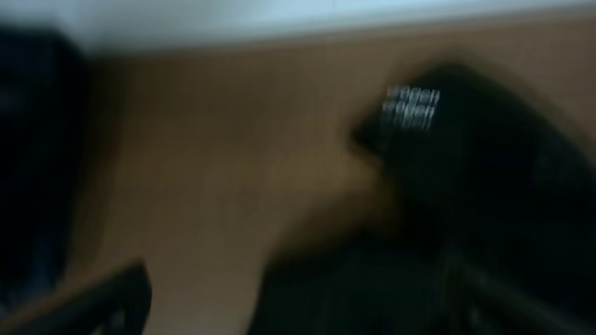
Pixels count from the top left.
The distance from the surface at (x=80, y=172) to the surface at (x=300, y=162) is 0.233 m.
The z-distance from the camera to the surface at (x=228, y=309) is 0.243 m.
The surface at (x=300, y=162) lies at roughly 0.254 m from the camera.
